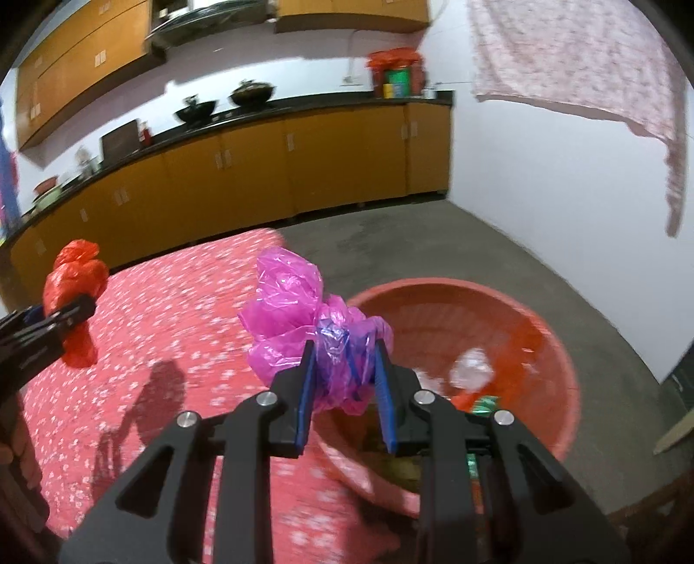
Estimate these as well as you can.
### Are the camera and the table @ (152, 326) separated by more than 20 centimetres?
Yes.

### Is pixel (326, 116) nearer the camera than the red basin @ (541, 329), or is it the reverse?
The red basin @ (541, 329).

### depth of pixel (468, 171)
About 157.6 centimetres.

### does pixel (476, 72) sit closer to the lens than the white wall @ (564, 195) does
No.

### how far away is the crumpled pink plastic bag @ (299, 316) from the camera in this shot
About 13.5 centimetres.

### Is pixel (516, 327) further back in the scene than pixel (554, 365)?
Yes.

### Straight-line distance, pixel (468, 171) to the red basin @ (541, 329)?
About 167.8 centimetres.

